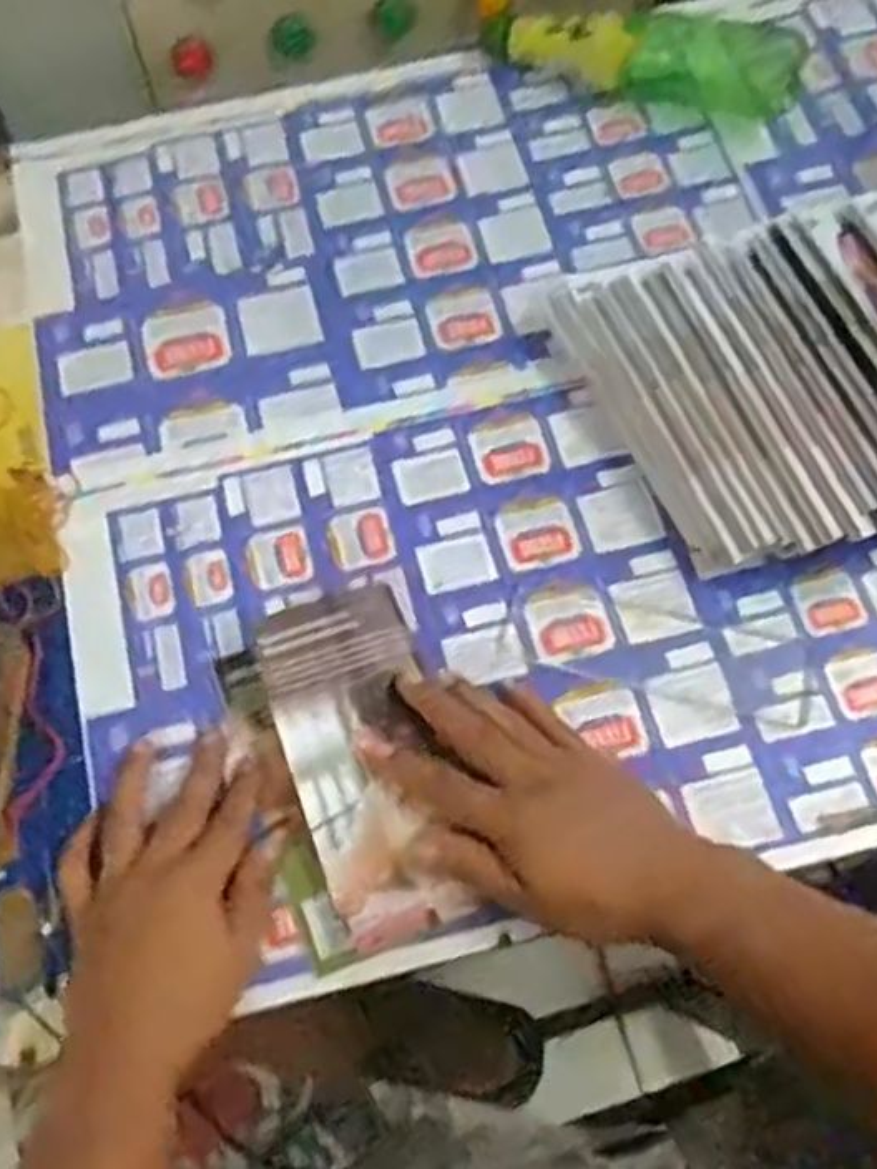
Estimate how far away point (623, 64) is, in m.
0.703
